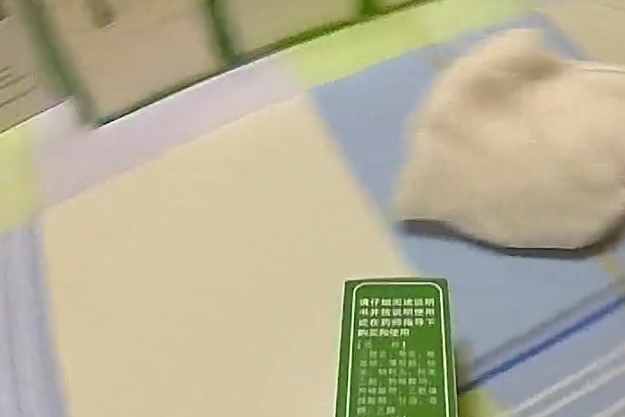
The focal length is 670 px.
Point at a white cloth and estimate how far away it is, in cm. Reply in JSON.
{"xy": [528, 146], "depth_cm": 22.6}
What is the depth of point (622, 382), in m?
0.228
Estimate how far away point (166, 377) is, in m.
0.238
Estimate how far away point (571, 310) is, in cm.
24.5
